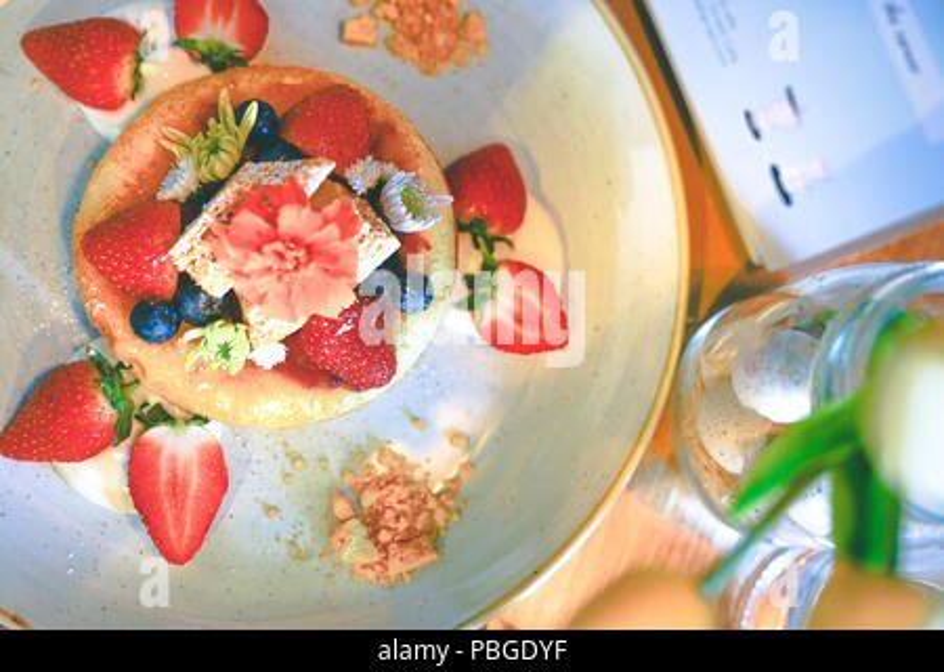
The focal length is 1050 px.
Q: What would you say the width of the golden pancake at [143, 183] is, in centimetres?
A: Approximately 11.2 centimetres
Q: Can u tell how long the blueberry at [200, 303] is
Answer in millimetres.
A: Approximately 17 millimetres
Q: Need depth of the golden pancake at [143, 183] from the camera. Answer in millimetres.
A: Approximately 311 millimetres
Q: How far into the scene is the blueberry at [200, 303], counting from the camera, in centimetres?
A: Approximately 29.5 centimetres
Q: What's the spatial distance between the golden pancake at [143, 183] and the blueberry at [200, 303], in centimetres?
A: Approximately 4.4 centimetres
